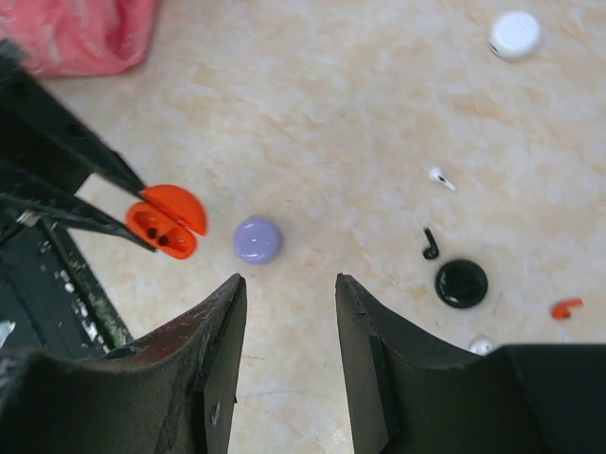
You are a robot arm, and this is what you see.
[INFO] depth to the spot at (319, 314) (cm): 38.4
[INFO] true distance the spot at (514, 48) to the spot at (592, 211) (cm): 18.3
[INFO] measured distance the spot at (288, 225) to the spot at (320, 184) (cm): 5.6
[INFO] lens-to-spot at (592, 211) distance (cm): 36.1
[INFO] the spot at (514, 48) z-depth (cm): 38.1
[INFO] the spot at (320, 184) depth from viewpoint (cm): 40.4
